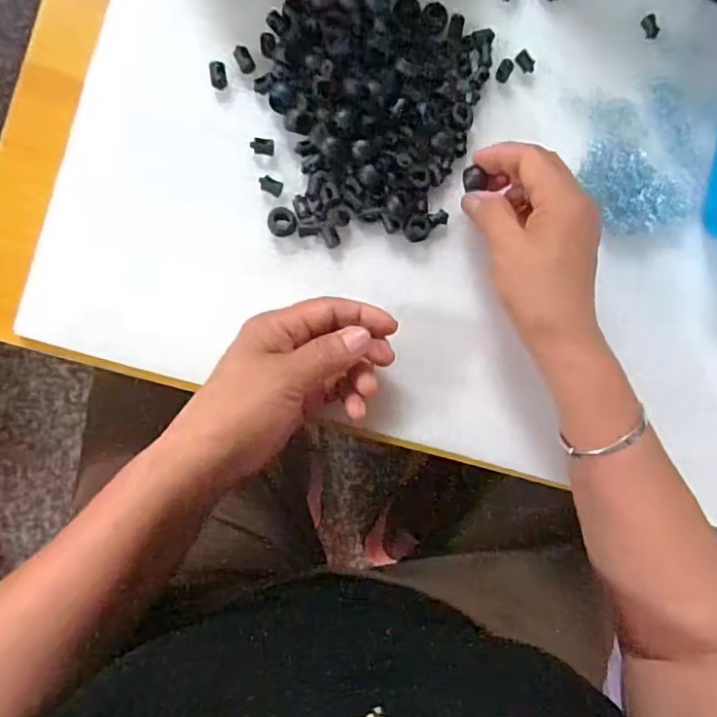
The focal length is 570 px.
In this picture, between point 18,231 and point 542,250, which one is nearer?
point 542,250

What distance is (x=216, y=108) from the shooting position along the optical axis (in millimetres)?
388

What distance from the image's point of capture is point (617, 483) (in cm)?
33.0

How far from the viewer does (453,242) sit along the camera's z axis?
39.4cm

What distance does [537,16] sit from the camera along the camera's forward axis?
41.6 cm

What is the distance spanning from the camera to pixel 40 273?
369 millimetres

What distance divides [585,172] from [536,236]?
0.343 ft

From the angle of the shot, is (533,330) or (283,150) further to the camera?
(283,150)

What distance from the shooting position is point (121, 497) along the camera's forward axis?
1.013ft

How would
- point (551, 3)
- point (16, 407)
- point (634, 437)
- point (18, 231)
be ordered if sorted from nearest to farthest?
point (634, 437) → point (18, 231) → point (551, 3) → point (16, 407)

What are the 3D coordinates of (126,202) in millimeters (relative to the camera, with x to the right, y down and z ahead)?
(-140, -93, 378)

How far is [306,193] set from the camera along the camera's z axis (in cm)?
38.4

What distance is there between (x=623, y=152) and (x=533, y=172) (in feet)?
0.38

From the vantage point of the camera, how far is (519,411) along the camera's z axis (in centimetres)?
37.6

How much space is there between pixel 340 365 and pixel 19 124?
251mm

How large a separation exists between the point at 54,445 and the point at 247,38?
2.277 ft

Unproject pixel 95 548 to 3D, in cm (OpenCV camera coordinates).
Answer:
(-13.8, 10.2, 30.6)

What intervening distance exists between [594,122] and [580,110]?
0.01m

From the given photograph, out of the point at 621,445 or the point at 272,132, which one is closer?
the point at 621,445

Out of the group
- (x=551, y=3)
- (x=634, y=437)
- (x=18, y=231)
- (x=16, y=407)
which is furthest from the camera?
(x=16, y=407)

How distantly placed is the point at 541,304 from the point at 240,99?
0.752 ft

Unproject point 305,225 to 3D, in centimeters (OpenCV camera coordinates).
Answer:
(-3.1, -8.2, 37.6)

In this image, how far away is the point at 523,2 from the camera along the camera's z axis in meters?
0.41
